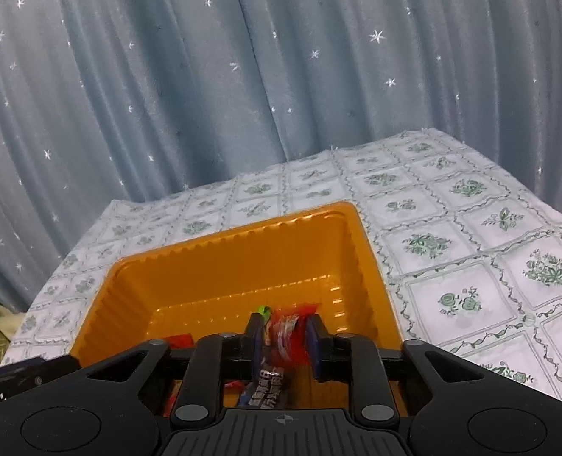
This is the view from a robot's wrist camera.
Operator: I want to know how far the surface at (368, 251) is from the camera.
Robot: 9.1 inches
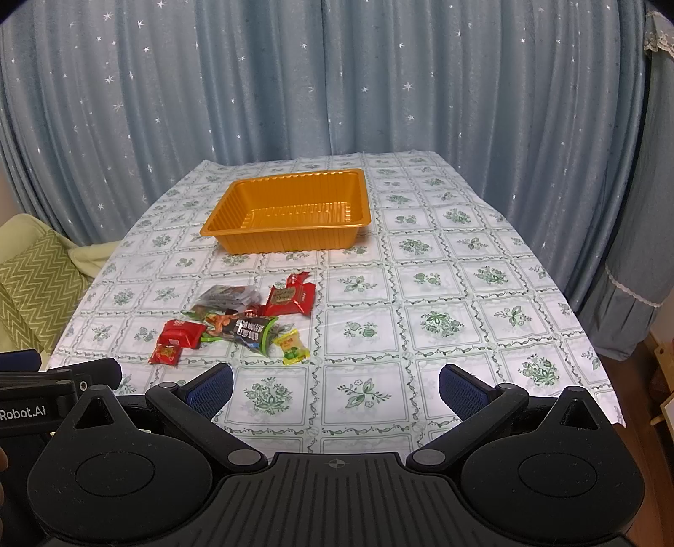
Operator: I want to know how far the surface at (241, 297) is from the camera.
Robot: 15.3 inches
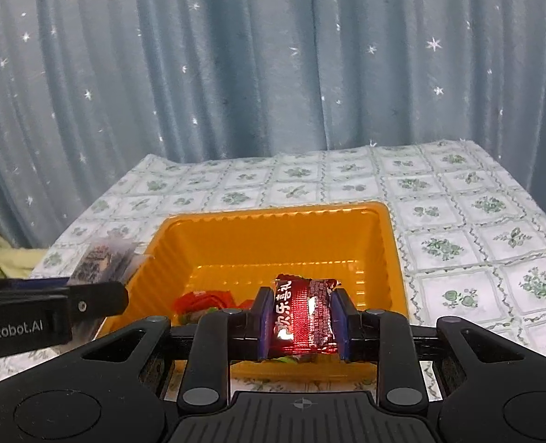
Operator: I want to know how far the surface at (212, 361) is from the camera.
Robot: 2.8 inches
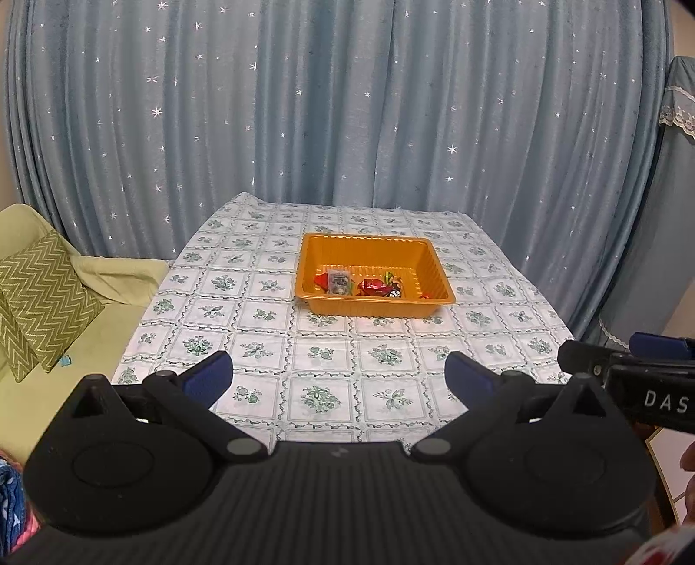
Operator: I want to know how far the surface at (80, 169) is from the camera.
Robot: 35.8 inches
